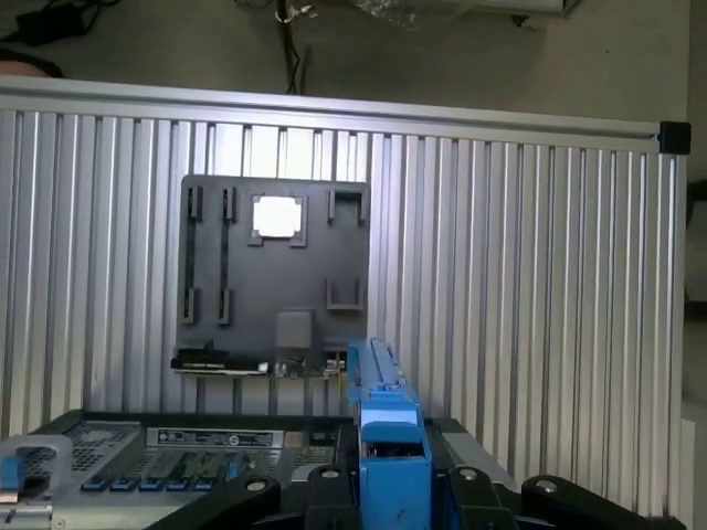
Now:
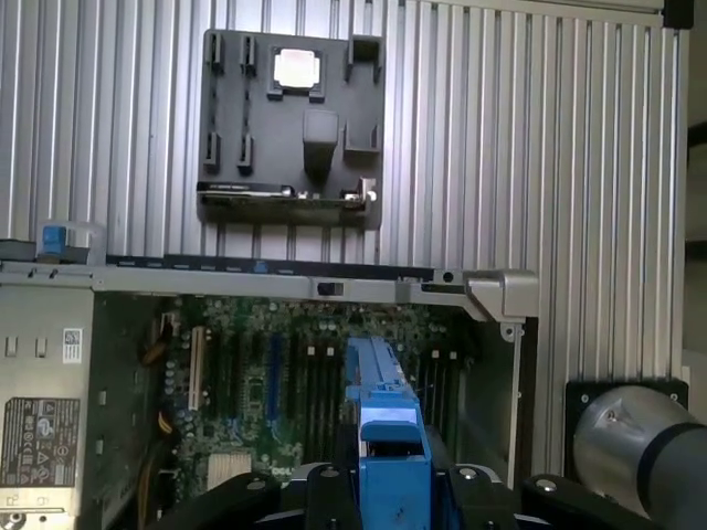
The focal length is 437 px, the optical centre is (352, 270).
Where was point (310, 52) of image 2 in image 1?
[291, 199]
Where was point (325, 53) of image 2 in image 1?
[306, 198]
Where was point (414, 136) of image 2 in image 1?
[400, 277]
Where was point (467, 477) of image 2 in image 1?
on the gripper
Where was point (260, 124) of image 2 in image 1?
[239, 273]
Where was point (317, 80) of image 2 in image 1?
[298, 227]
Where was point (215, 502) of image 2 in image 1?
on the gripper
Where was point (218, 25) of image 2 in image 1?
[196, 168]
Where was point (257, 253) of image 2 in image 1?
[239, 404]
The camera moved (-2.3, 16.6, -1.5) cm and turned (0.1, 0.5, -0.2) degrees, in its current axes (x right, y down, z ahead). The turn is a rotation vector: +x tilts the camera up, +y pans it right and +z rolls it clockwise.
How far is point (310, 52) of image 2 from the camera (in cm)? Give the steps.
Same point in image 1: (291, 199)
Lens distortion: small
With the camera's turn undone = (291, 199) rotated by (-0.1, -0.5, 0.2) degrees = (287, 199)
Shift in y = 199 - 52 = 147 px
Pixels from centre = 199 - 270 = -71 px
Depth = (focal length * move down - pixels from centre * move ahead) / shift = (437 * 16.6 - (-71) * (-1.5)) / 147 = (7254.2 - 106.5) / 147 = 7147.7 / 147 = 48.6 cm
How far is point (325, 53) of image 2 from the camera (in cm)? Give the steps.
Same point in image 1: (306, 198)
Lens distortion: small
With the camera's turn undone = (306, 198) rotated by (-0.1, -0.5, 0.2) degrees = (302, 199)
Shift in y = 199 - 53 = 146 px
Pixels from centre = 199 - 270 = -71 px
Depth = (focal length * move down - pixels from centre * move ahead) / shift = (437 * 16.6 - (-71) * (-1.5)) / 146 = (7254.2 - 106.5) / 146 = 7147.7 / 146 = 49.0 cm
